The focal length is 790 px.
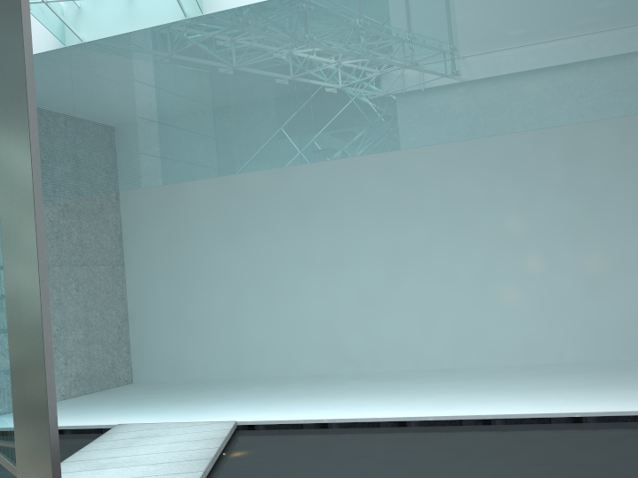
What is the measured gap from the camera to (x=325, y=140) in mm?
4837

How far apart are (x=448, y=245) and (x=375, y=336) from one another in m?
1.07

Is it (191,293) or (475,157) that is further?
(191,293)

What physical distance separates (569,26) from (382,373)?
3.58 m

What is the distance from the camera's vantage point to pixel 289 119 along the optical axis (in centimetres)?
493

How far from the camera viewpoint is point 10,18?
1.80m

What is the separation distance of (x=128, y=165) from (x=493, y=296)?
3230 mm

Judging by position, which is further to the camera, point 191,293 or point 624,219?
point 191,293

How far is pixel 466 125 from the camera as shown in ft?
14.8

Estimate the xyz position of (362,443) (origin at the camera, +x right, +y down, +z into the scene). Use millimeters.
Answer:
(237, 1106, 4222)

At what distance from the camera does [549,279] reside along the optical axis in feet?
21.4

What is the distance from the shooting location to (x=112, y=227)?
8031 mm

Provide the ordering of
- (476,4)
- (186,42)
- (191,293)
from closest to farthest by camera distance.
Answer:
(476,4), (186,42), (191,293)

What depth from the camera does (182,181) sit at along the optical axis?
5221 millimetres

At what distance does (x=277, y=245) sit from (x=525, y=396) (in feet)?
10.5

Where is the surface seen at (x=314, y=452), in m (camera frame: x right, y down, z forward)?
(-0.02, 1.12, 4.12)

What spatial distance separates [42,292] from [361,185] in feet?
18.2

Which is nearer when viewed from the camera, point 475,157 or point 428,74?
point 428,74

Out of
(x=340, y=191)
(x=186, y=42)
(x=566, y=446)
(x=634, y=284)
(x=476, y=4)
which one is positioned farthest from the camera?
(x=340, y=191)

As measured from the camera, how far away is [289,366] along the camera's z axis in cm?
740

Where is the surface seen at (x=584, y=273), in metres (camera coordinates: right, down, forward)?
(2.19, 0.28, 6.40)

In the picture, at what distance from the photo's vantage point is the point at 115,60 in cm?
545

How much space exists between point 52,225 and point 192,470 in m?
4.15
